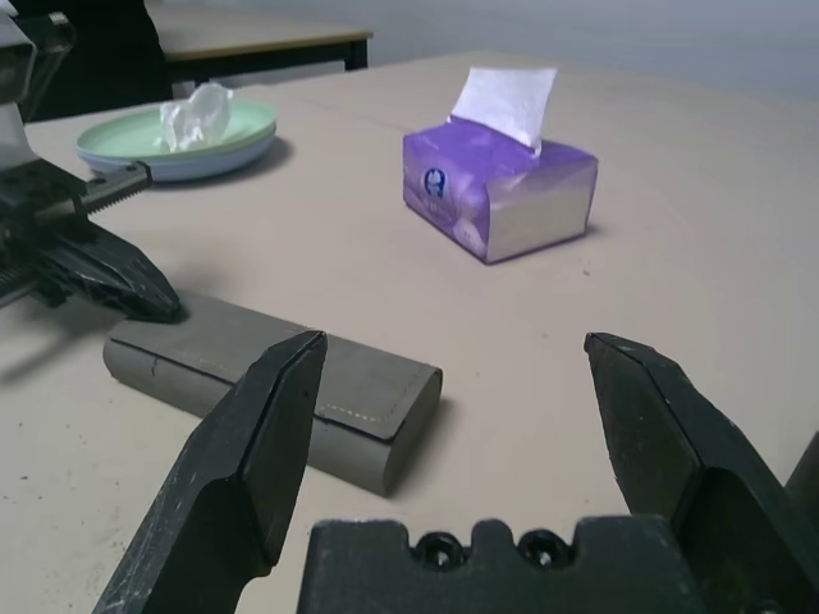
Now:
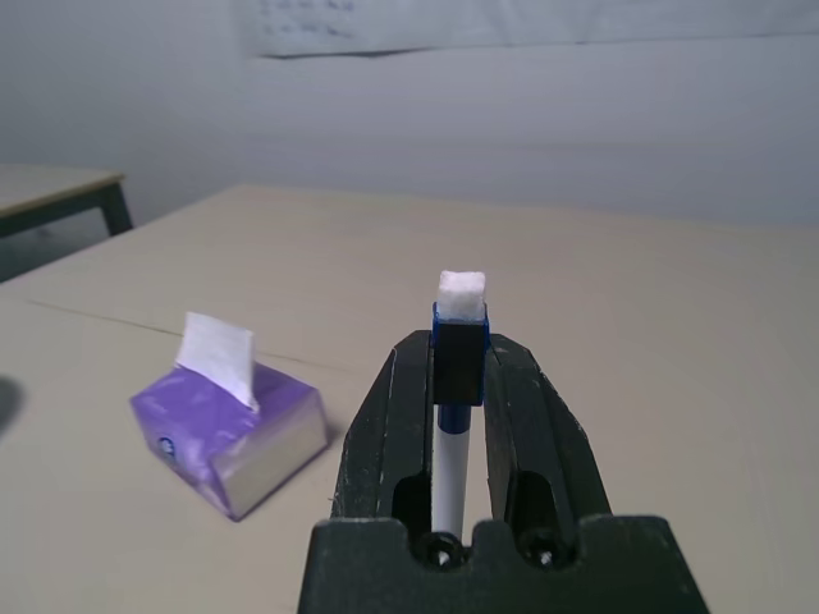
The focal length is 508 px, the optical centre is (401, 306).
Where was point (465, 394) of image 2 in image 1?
moved
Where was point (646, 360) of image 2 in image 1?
out of view
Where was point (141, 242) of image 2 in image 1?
[389, 75]
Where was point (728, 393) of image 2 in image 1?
out of view
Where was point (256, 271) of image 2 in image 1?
hidden
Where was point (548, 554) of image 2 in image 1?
on the gripper
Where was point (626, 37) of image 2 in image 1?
out of view
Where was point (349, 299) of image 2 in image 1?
[605, 141]
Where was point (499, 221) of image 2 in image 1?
[796, 109]
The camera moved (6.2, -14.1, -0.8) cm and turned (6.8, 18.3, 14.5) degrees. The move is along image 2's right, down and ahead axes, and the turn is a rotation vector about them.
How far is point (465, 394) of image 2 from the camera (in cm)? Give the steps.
Match in image 1: it moved, so can't triangulate
Depth ≈ 12.7 cm
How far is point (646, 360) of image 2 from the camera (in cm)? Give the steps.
Match in image 1: out of view, so can't triangulate
Depth ≈ 51.2 cm
